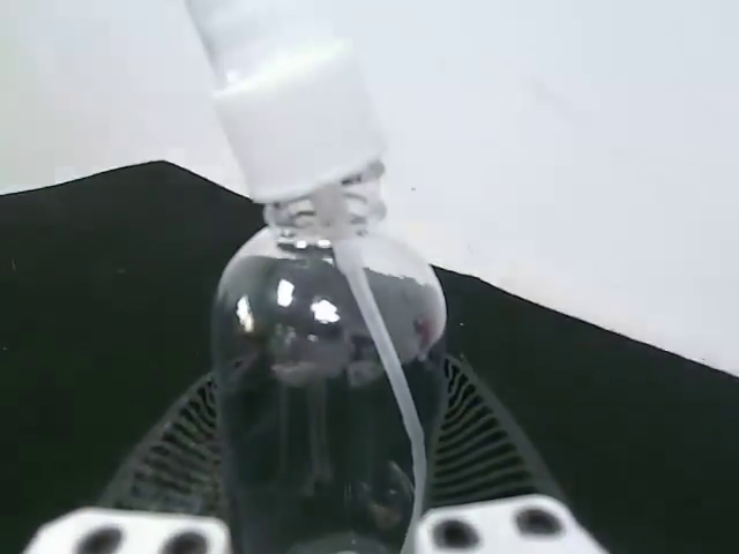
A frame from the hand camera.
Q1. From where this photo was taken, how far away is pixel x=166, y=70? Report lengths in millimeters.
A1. The depth is 402 mm.

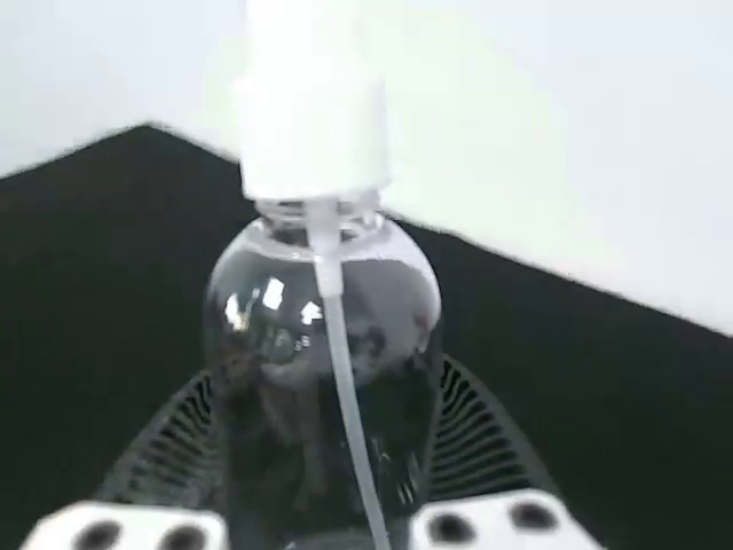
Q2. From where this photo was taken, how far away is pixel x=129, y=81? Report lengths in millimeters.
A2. The depth is 433 mm.

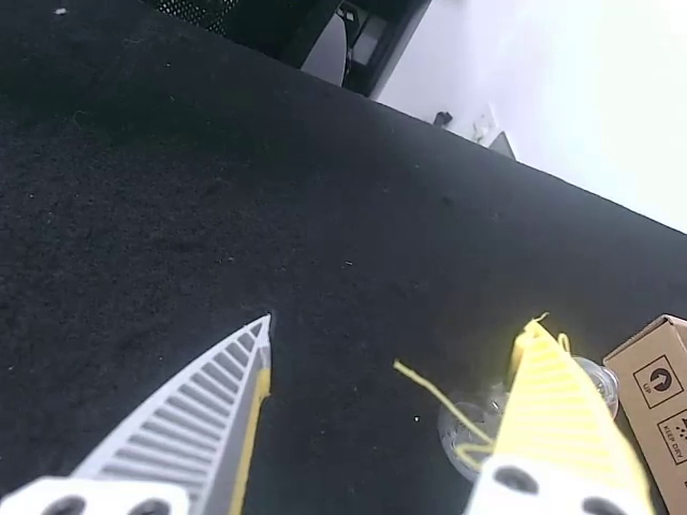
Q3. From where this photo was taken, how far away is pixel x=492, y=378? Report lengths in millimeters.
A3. The depth is 263 mm.

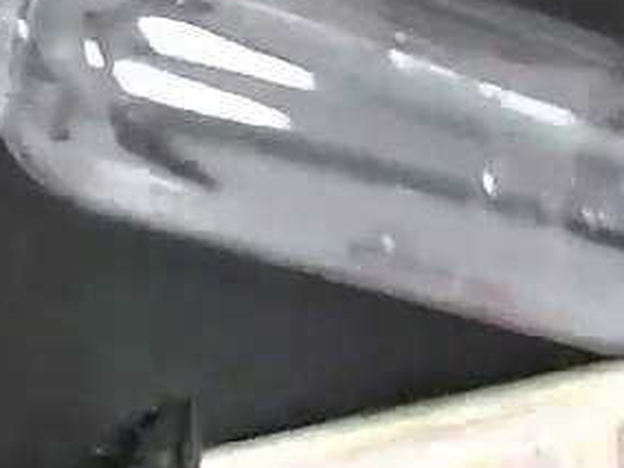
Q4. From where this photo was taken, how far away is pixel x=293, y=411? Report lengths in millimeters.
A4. The depth is 198 mm.

